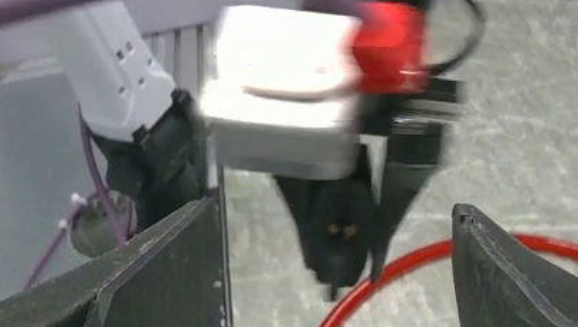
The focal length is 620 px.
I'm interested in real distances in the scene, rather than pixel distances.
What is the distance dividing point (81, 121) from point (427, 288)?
329 millimetres

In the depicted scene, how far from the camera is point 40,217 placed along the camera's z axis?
2.163 feet

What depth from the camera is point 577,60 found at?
2.262 ft

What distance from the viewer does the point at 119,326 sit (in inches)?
3.64

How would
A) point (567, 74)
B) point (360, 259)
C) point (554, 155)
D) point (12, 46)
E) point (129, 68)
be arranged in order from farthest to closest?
point (12, 46)
point (567, 74)
point (554, 155)
point (129, 68)
point (360, 259)

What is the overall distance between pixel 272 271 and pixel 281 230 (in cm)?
4.6

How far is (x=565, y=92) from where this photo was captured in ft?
2.16

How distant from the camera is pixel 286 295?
55.7cm

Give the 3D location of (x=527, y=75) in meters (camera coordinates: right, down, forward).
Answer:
(0.278, -0.102, 0.686)

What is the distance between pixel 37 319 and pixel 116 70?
417mm

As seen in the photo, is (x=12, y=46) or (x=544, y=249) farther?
(x=12, y=46)

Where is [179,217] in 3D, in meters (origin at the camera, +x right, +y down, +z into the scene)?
(-0.023, 0.011, 0.135)

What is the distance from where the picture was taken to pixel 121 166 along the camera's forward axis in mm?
540

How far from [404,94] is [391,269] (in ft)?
1.30

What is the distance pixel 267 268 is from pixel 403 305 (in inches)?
5.13

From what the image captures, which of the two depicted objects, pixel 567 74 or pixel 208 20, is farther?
pixel 208 20

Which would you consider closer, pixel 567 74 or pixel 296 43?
pixel 296 43

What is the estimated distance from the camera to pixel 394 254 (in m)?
0.56

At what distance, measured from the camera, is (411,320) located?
52.1cm

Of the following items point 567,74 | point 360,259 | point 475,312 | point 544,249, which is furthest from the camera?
point 567,74

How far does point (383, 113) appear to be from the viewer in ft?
0.57

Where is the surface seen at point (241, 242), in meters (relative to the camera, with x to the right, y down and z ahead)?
(-0.044, 0.076, 0.603)

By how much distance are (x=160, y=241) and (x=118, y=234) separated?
20.71 inches
